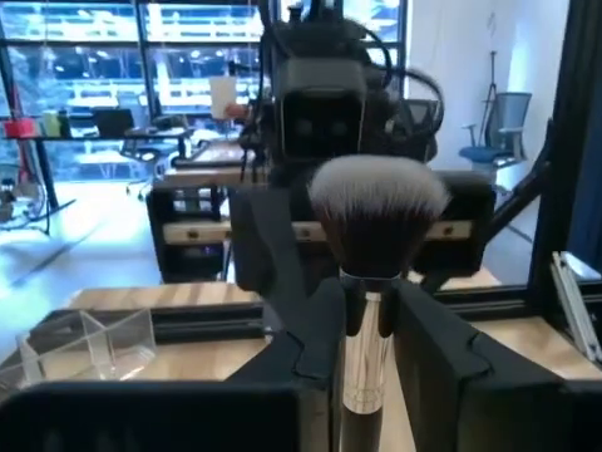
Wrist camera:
As for the shiny ferrule located at (361, 342) and the point at (562, 362), the farther away is the point at (562, 362).
In the real scene, the shiny ferrule located at (361, 342) and the point at (562, 362) are separated by 0.52 m, point to point.
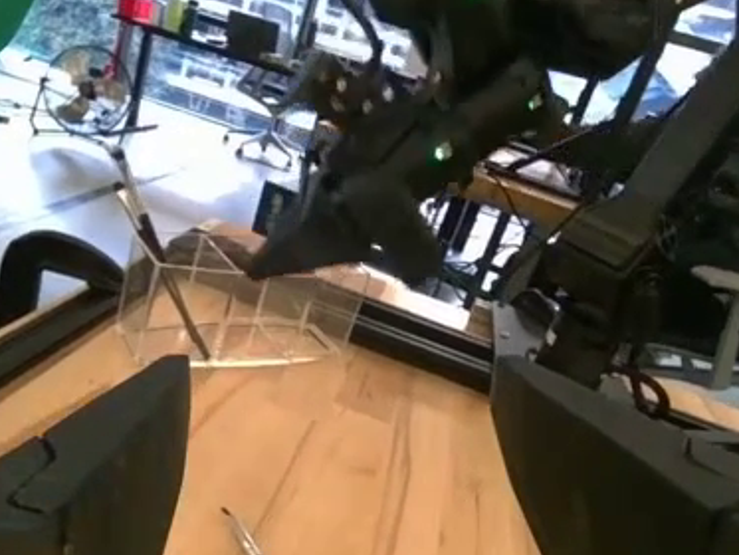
As for the point at (286, 173) and the point at (486, 326), the farther away is the point at (286, 173).
In the real scene, the point at (486, 326) and the point at (415, 468) are separated by 0.27 m, point to point.
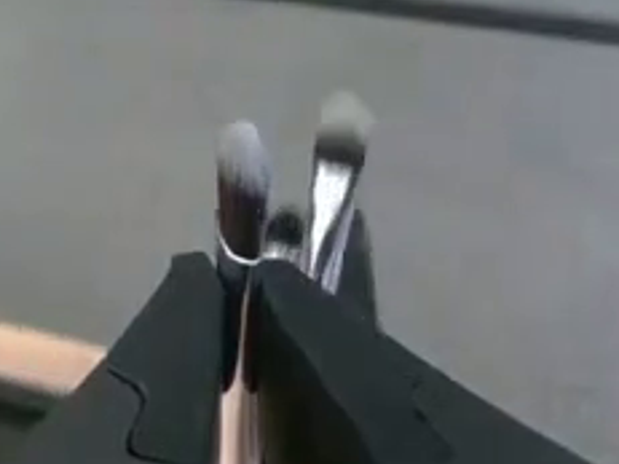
As for the point at (598, 116) and the point at (154, 376), the farther away is the point at (598, 116).
In the real scene, the point at (598, 116) and the point at (132, 299) are separated by 0.87 m, point to point.
